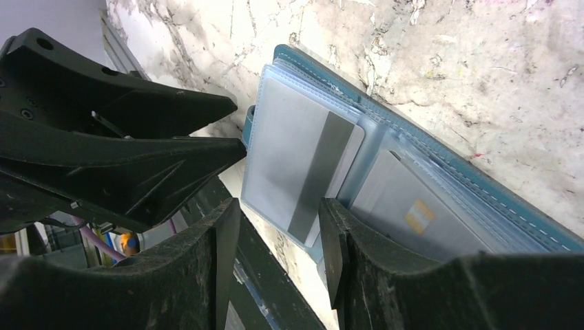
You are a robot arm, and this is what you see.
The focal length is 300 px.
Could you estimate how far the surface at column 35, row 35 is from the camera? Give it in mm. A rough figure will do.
160

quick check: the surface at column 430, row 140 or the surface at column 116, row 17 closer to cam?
surface at column 430, row 140

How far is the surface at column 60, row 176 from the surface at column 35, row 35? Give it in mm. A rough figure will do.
82

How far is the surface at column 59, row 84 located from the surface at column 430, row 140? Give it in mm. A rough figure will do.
197

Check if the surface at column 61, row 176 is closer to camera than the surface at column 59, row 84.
Yes

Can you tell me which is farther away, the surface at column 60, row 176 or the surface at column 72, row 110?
surface at column 72, row 110

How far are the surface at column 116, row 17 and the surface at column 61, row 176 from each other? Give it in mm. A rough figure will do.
404

